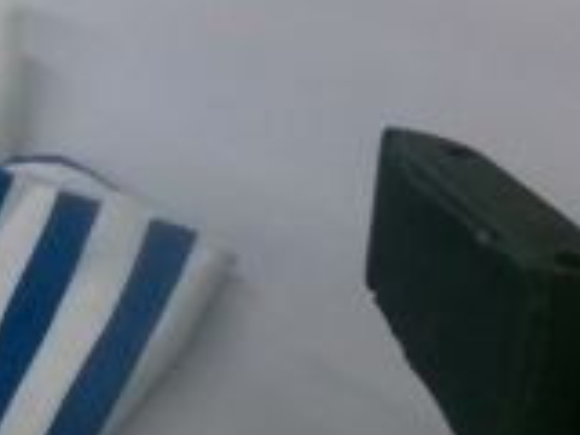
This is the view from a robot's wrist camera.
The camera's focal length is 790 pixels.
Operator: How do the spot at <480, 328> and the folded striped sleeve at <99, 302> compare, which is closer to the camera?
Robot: The spot at <480, 328>.
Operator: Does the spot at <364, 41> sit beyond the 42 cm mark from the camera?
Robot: No.
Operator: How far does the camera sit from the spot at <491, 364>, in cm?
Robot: About 8.1 cm.
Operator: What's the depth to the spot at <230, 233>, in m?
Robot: About 0.163 m.
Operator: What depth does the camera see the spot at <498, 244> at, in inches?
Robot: About 3.2 in.
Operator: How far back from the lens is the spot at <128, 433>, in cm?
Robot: About 14.3 cm.
